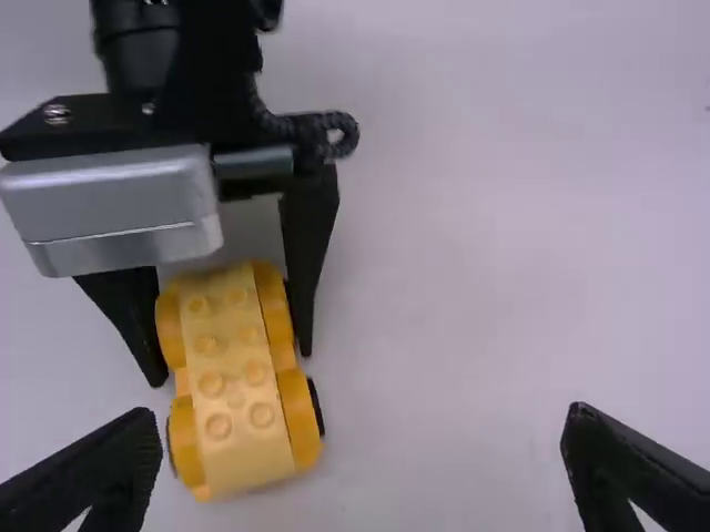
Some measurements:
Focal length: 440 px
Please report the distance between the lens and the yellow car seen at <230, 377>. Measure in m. 0.164 m
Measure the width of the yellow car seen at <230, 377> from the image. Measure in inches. 1.9 in
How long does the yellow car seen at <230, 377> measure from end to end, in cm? 8.6 cm
